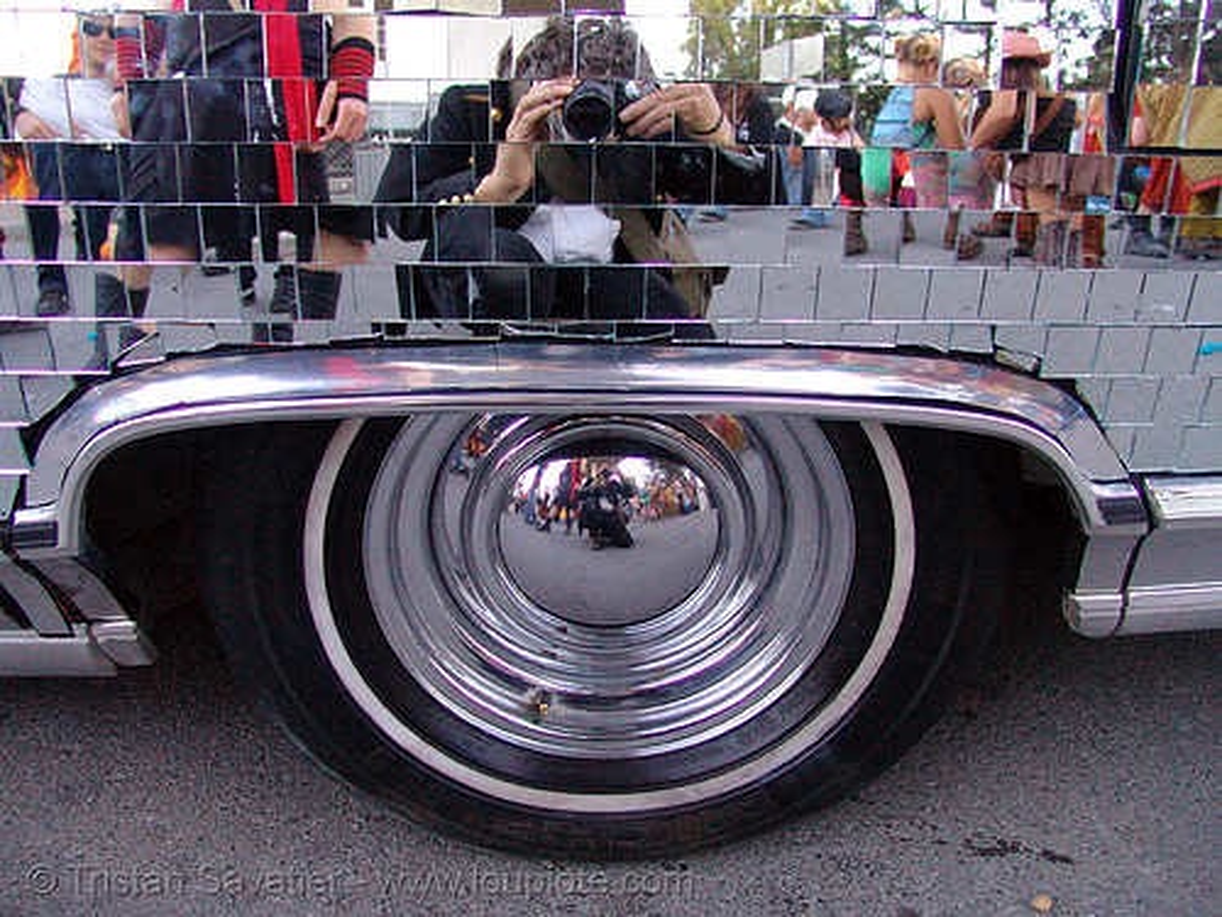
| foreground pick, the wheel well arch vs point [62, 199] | point [62, 199] |
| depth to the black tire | 122.4 cm |
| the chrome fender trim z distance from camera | 106.9 cm |
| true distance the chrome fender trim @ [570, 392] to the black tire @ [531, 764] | 36.4 cm |
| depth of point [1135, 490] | 110.7 cm |
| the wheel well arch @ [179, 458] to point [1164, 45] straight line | 86.4 cm |
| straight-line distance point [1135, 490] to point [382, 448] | 62.5 cm |
